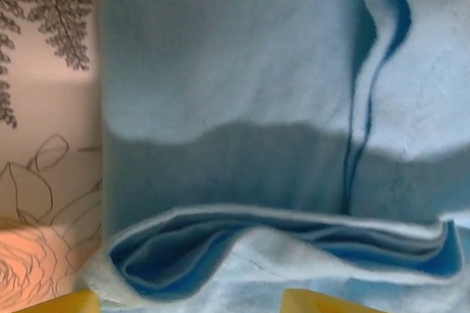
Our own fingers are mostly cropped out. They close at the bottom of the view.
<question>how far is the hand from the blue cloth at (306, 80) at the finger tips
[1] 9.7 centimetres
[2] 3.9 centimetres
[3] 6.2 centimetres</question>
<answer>[3] 6.2 centimetres</answer>
